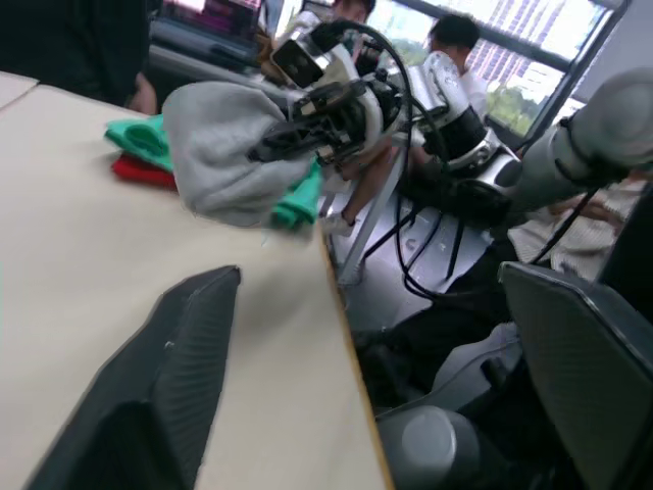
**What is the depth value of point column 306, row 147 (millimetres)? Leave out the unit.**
306

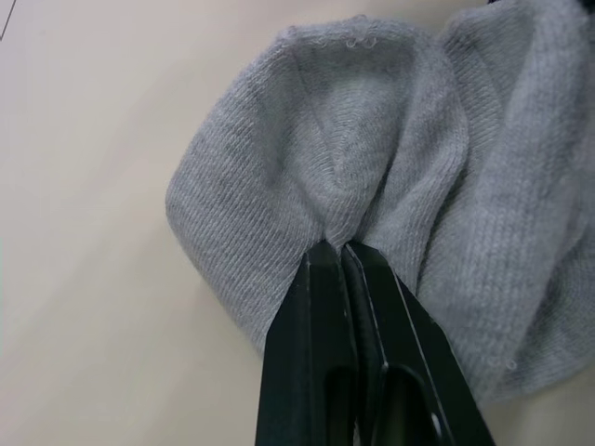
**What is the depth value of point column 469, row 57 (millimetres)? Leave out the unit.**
88

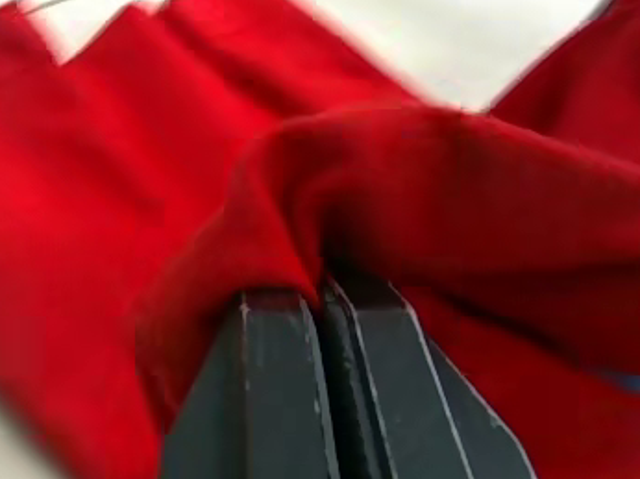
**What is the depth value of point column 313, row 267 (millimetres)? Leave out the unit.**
82

